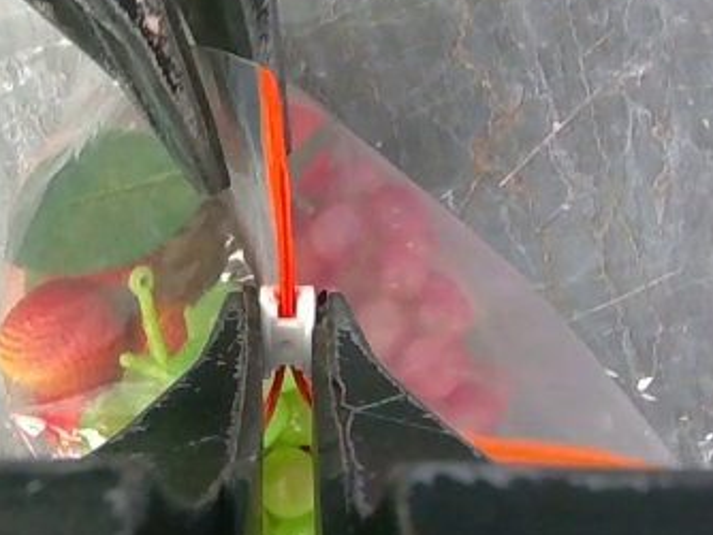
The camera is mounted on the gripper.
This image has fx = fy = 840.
estimated 3D distance, the spot at pixel (387, 35) to the spot at pixel (654, 105) (centimeters): 12.4
sensor-to-spot at pixel (652, 182) distance (centimeters): 38.1
the spot at pixel (462, 86) distance to camera (centimeters): 36.3
distance between the spot at pixel (462, 86) and the spot at pixel (652, 182) (centimeters): 9.7
the spot at pixel (11, 33) camera range (centimeters): 33.7
measured depth of the spot at pixel (65, 118) (centimeters): 34.5
